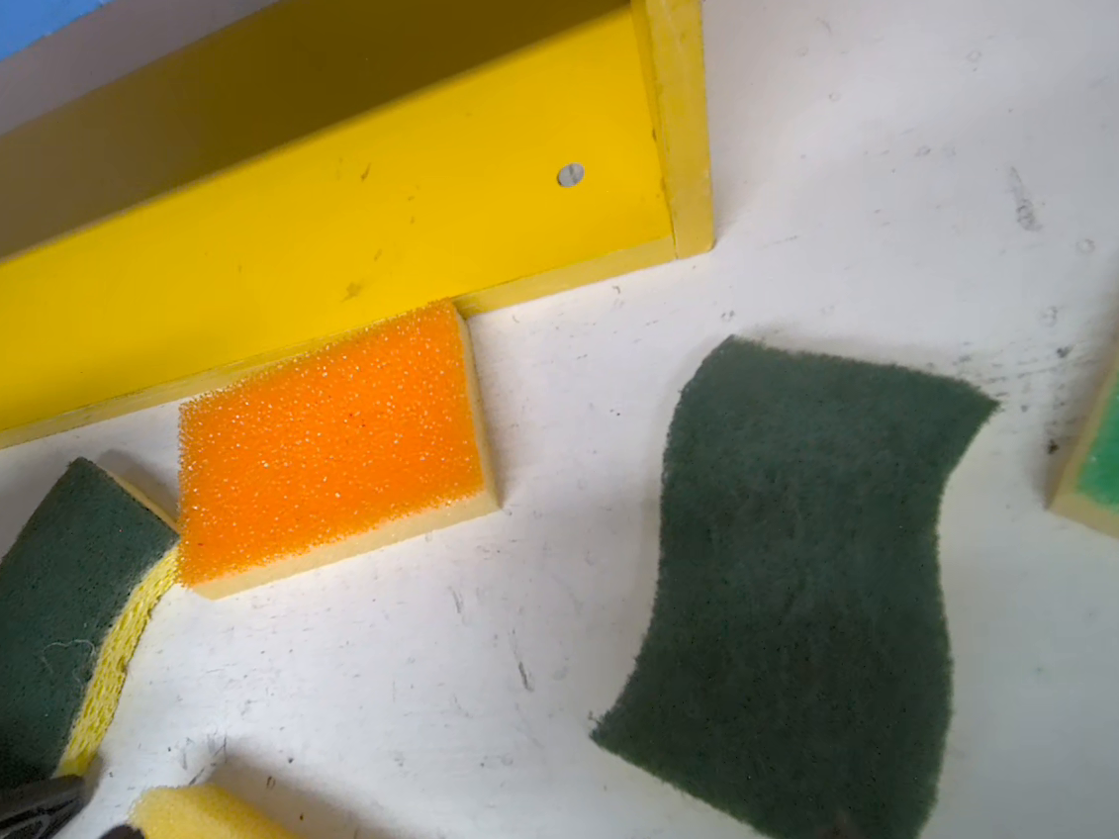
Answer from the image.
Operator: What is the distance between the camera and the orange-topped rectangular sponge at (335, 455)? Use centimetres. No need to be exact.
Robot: 23 centimetres
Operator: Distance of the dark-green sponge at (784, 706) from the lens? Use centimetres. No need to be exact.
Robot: 15 centimetres
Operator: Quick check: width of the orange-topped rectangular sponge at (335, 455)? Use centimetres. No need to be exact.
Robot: 7 centimetres
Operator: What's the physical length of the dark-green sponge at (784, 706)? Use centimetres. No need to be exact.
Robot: 11 centimetres
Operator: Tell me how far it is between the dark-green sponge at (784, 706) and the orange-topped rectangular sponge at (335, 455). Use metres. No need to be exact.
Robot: 0.15 metres
